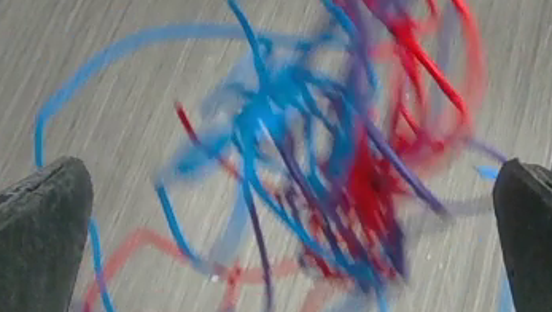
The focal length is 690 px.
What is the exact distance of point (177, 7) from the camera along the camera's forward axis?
13.23 inches

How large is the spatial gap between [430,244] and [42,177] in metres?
0.272

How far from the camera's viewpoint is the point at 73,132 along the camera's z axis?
12.21 inches

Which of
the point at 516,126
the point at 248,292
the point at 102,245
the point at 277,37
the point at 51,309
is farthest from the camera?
the point at 516,126

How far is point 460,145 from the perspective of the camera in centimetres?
38.7

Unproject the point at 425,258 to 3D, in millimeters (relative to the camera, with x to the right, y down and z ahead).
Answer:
(80, 54, 368)

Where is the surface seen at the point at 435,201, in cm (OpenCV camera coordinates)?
(8.7, 2.4, 37.3)

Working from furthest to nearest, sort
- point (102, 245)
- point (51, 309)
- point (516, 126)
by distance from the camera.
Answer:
point (516, 126) > point (102, 245) > point (51, 309)

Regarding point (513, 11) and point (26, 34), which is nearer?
point (26, 34)

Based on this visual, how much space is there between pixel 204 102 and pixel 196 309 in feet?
0.314

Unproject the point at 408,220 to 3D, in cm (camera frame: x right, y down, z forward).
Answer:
(7.1, 3.4, 36.7)

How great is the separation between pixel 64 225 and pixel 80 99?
187mm

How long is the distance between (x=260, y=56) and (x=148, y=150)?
7.5 cm

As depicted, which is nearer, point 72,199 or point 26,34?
point 72,199

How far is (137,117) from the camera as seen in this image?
1.055 feet

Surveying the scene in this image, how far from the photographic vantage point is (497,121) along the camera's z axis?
0.400 metres

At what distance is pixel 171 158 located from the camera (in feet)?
1.066

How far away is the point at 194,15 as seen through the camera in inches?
13.36

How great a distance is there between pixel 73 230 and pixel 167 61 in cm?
19.8

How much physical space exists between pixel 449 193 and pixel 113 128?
184mm

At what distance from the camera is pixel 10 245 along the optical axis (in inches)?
4.37

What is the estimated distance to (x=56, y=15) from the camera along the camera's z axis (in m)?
0.314

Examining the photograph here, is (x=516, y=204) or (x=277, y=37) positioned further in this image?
(x=277, y=37)
